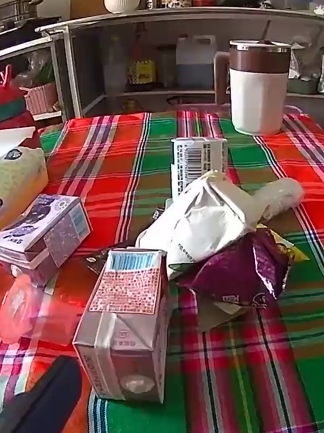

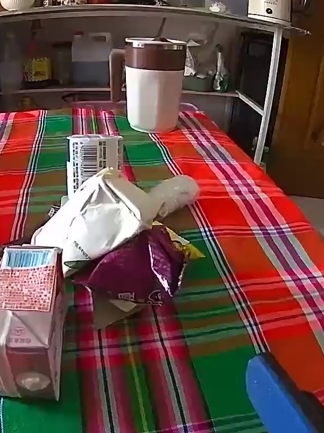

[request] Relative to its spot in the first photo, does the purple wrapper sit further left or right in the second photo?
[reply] left
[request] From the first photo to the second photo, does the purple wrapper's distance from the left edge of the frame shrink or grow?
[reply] shrink
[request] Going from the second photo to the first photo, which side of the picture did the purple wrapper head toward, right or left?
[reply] right
